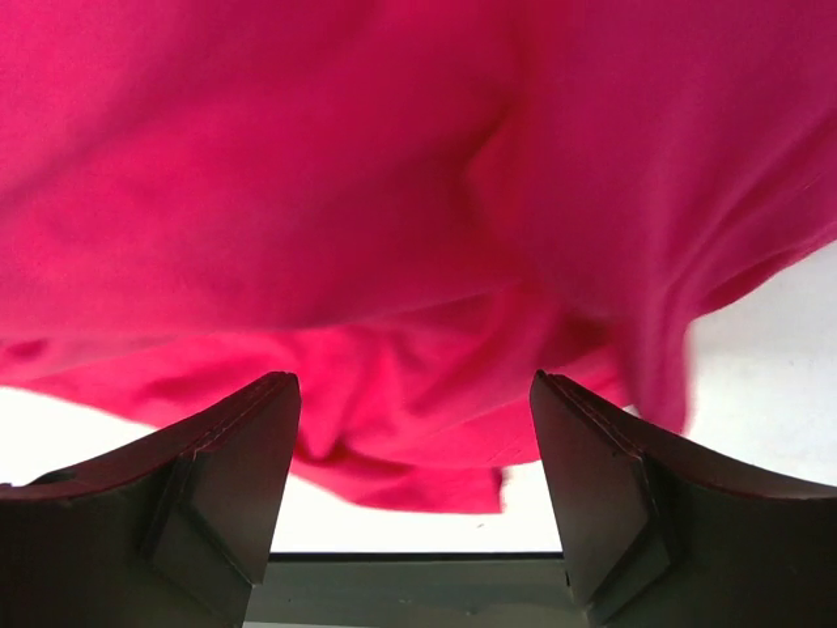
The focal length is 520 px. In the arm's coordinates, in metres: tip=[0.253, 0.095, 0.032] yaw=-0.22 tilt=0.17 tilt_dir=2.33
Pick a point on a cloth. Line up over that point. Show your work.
Cloth: at (394, 196)
Spot straight below the gripper: (417, 315)
Offset right in the picture ≈ -0.007 m
Offset up in the picture ≈ 0.042 m
Picture right, in the arm's axes = (cos(yaw), sin(yaw)) = (cos(-0.22), sin(-0.22)) = (0.976, -0.218)
Picture up, in the arm's axes = (-sin(yaw), cos(yaw)) = (0.218, 0.976)
Move = offset right * picture right + offset up * picture up = -0.007 * (0.976, -0.218) + 0.042 * (0.218, 0.976) = (0.002, 0.043) m
Goal = tip + move = (0.253, 0.095) + (0.002, 0.043) = (0.255, 0.138) m
Length of the move = sqrt(0.002^2 + 0.043^2) = 0.043 m
Lined up already (within 0.02 m)? 0.043 >= 0.02, so no
